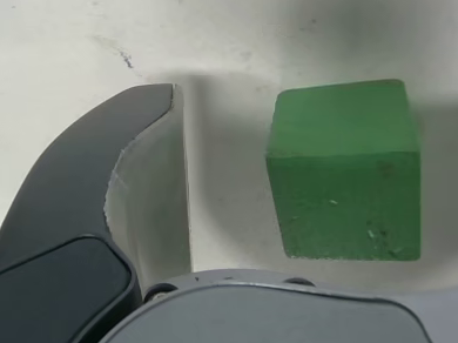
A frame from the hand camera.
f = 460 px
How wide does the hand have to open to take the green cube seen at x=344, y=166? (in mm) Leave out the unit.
38

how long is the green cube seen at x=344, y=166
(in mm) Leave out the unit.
55

